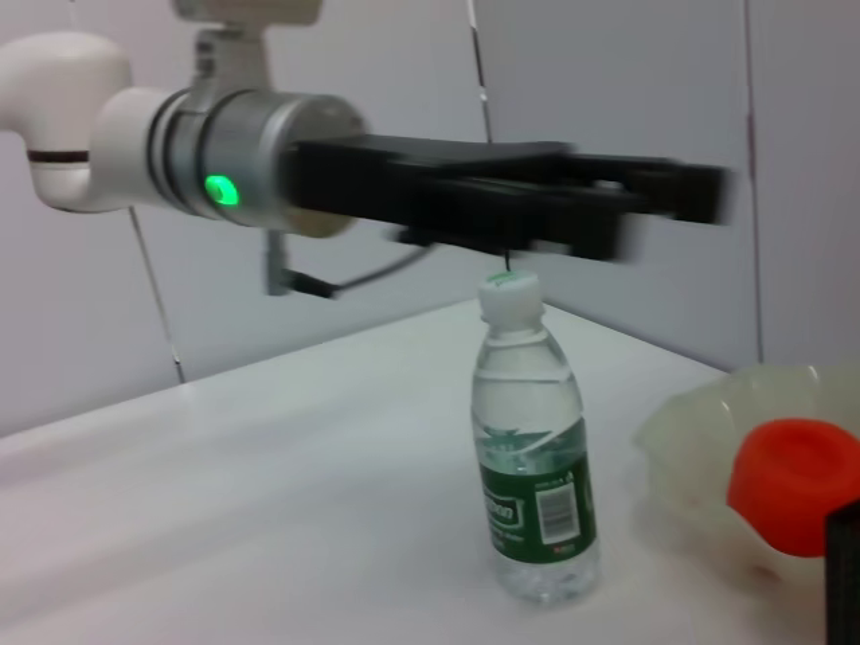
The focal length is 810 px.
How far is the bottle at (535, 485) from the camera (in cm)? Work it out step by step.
Real size ~ 18.2 cm
Edge pixels: (511, 271), (549, 602)
Size in the image = sqrt((549 - 511)**2 + (602 - 271)**2) = 333 px
Distance = focal length * real size / size in the image = 810 * 18.2 / 333 = 44.3 cm
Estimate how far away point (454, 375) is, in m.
0.78
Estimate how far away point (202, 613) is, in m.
0.49
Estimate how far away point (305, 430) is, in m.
0.71
